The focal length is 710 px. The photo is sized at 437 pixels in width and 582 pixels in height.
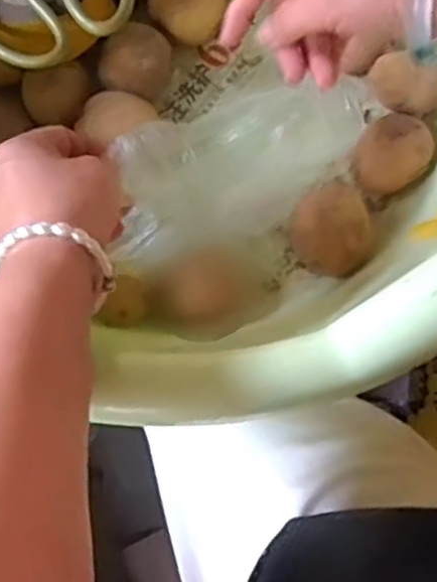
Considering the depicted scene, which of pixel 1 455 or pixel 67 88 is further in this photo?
pixel 67 88

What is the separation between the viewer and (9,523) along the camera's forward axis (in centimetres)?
23.2

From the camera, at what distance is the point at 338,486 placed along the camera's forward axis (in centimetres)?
40.6

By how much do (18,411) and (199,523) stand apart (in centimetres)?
26.4

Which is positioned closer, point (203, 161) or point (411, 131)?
point (203, 161)

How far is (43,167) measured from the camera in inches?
13.03

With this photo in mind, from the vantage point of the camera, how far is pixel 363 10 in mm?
351

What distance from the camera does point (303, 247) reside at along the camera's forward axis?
1.747ft

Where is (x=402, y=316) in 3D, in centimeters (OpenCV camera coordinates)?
(8.5, 1.1, 33.3)

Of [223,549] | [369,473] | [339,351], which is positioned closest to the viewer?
[339,351]

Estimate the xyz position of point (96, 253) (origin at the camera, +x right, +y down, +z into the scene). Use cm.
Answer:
(-5.5, -1.7, 31.2)

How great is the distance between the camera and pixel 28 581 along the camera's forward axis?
227 mm

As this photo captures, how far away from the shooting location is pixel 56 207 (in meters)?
0.310

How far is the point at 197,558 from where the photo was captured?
1.568 ft

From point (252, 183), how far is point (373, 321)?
204mm

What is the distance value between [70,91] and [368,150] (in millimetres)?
239

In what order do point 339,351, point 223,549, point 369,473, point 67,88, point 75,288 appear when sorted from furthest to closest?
point 67,88
point 223,549
point 369,473
point 339,351
point 75,288

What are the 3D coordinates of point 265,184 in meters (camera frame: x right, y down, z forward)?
(0.034, -0.078, 0.515)

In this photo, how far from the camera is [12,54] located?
47.1cm

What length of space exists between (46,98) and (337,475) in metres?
0.351

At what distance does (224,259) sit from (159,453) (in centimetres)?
14.4

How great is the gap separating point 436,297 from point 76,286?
16.4 centimetres
